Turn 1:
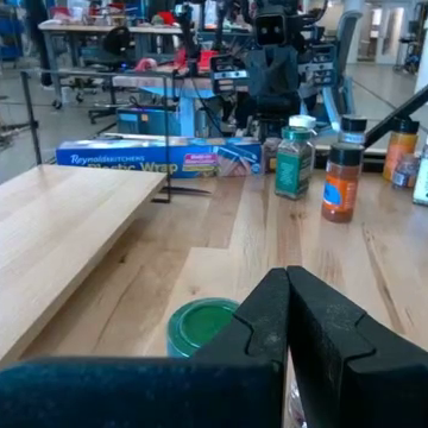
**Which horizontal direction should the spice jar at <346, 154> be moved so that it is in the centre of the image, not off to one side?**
Left.

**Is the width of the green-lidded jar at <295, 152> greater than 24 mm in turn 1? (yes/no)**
Yes.

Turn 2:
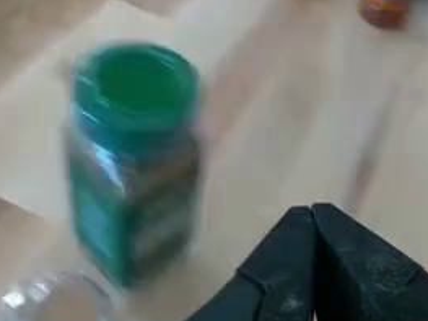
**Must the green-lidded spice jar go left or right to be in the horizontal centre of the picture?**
Right.

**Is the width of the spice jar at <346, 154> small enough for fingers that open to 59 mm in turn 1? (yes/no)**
Yes.

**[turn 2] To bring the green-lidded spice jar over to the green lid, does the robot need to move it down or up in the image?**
Up.

